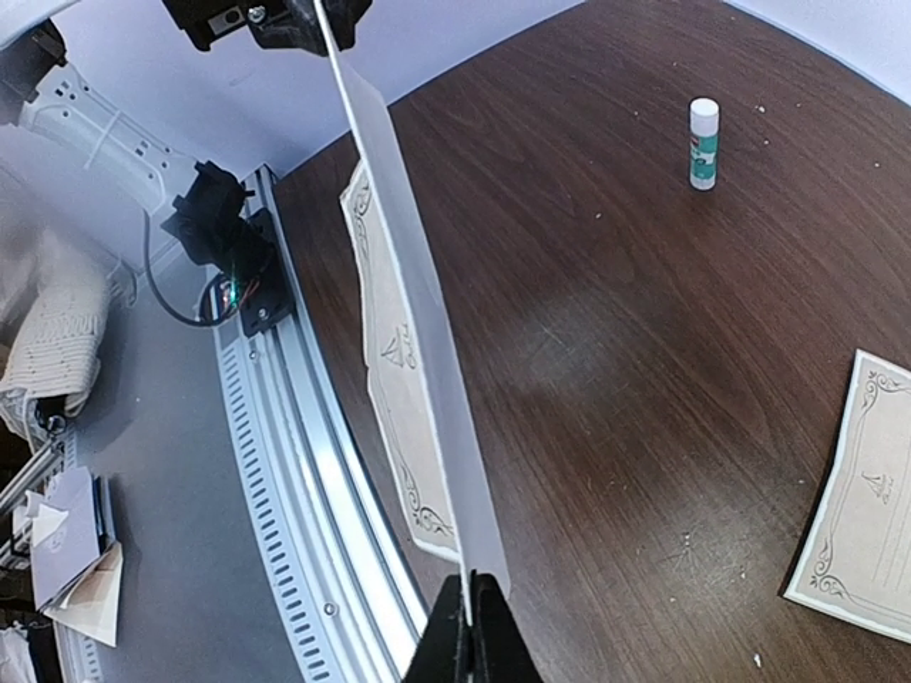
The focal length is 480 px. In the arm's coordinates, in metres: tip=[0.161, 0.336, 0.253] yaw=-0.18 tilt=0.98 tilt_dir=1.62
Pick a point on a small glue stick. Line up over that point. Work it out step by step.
Small glue stick: at (703, 110)
Going straight down, the gripper lands at: (588, 587)
Offset right in the image ≈ 0.155 m
Offset up in the image ≈ 0.316 m
Image right, in the arm's axes = (cos(yaw), sin(yaw)) = (cos(-0.18), sin(-0.18)) = (0.984, -0.179)
Image up, in the arm's axes = (-sin(yaw), cos(yaw)) = (0.179, 0.984)
Move = offset right × image right + offset up × image up = 0.155 × (0.984, -0.179) + 0.316 × (0.179, 0.984) = (0.209, 0.283) m
Goal = tip + move = (0.161, 0.336) + (0.209, 0.283) = (0.370, 0.619) m
Distance to move = √(0.209² + 0.283²) = 0.352 m
Lined up before the move (within 0.02 m)? 0.352 ≥ 0.02, so no
